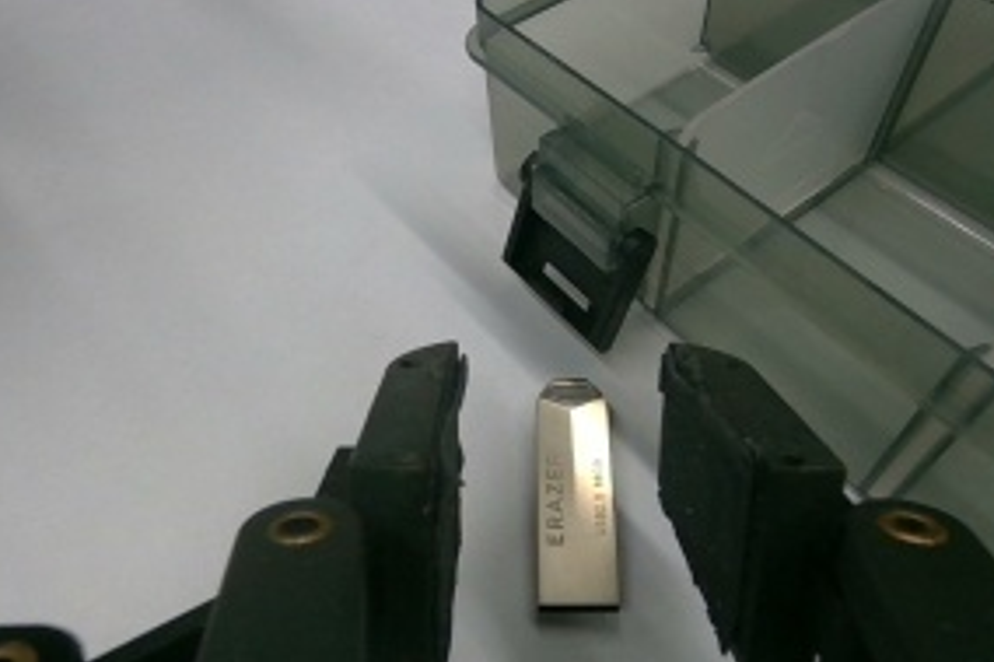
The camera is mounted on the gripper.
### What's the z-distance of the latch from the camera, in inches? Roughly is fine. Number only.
5

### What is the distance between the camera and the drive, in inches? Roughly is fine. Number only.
5

